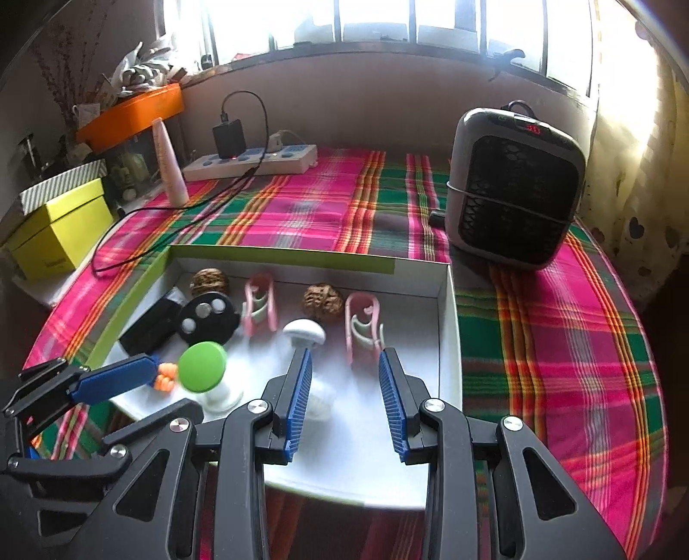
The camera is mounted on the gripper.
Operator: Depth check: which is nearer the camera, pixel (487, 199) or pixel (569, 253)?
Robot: pixel (487, 199)
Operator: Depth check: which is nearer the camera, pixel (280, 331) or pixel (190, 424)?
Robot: pixel (190, 424)
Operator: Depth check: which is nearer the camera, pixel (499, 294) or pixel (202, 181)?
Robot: pixel (499, 294)
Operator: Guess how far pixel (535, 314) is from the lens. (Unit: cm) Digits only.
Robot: 17.6
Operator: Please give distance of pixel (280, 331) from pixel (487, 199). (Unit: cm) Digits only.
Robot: 18.5
